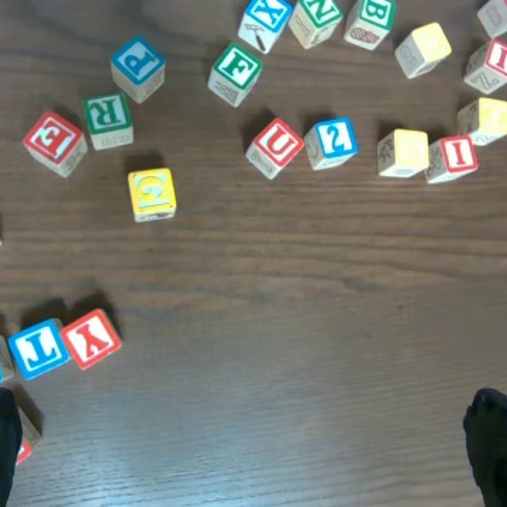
Loading items starting from the right side of the image, is the yellow cube at x=152, y=190 loaded before or after the yellow block at x=411, y=140?
(1) after (2) before
(1) after
If the wrist turned the camera away from the yellow block at x=411, y=140, would it be turning right or left?
(1) left (2) right
(1) left
Scanning sideways across the image, starting from which edge, left or right, would the yellow cube at x=152, y=190 turn up sooner?
(1) right (2) left
(2) left
